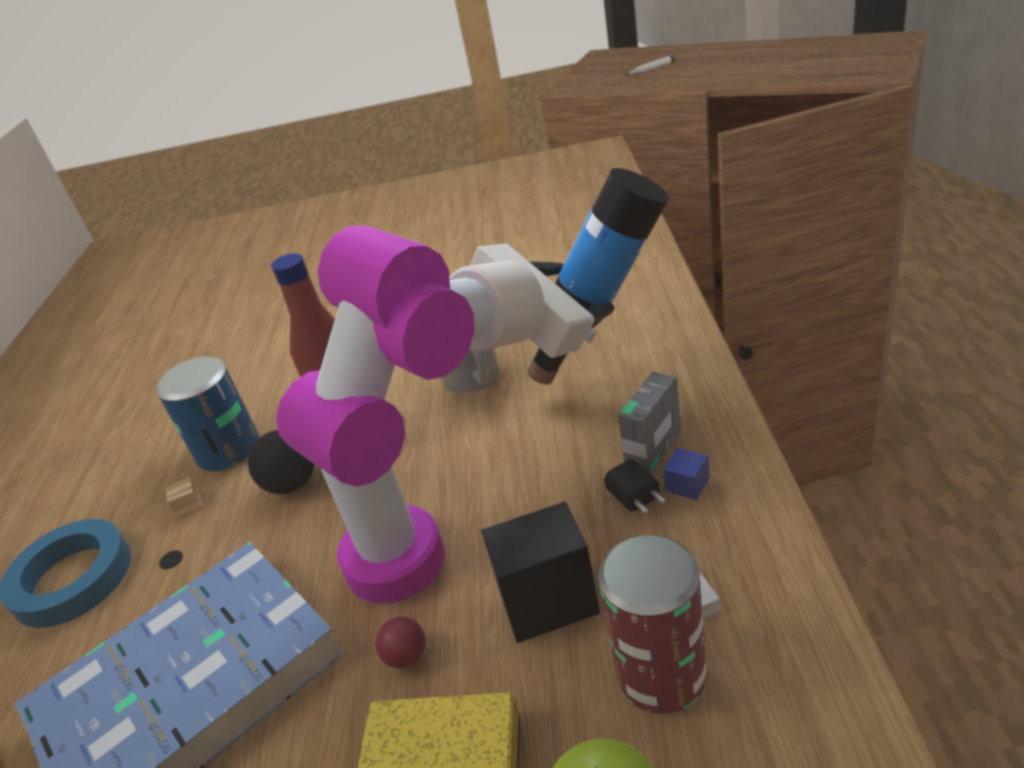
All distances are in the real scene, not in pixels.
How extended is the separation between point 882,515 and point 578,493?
126.1cm

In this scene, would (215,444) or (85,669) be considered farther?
(215,444)

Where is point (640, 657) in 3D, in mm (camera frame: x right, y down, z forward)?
(85, 182, 539)

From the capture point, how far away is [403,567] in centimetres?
68.9

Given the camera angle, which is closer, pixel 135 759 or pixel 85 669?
pixel 135 759

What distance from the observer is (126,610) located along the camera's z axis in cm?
75.6

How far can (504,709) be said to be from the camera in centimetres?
57.1

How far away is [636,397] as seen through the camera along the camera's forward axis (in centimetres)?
75.6

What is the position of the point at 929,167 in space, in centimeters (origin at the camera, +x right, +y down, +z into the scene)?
(154.0, -79.9, 299.0)

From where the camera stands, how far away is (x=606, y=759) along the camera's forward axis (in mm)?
491

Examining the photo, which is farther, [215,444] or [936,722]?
[936,722]

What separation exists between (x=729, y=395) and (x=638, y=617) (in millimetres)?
385

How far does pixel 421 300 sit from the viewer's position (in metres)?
0.583

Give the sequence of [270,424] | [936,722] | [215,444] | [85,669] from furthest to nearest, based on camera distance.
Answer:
[936,722] > [270,424] > [215,444] > [85,669]

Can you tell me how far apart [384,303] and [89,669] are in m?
0.396

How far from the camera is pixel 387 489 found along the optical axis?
2.176 ft

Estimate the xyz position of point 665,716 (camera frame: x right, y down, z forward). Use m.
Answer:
(0.109, 0.237, 0.578)

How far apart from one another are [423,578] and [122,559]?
12.54 inches

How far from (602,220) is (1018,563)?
1369 millimetres

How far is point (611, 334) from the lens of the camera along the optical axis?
3.181 ft

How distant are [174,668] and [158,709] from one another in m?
0.036

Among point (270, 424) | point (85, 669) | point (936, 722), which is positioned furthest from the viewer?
point (936, 722)

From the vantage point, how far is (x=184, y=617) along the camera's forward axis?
0.691 meters
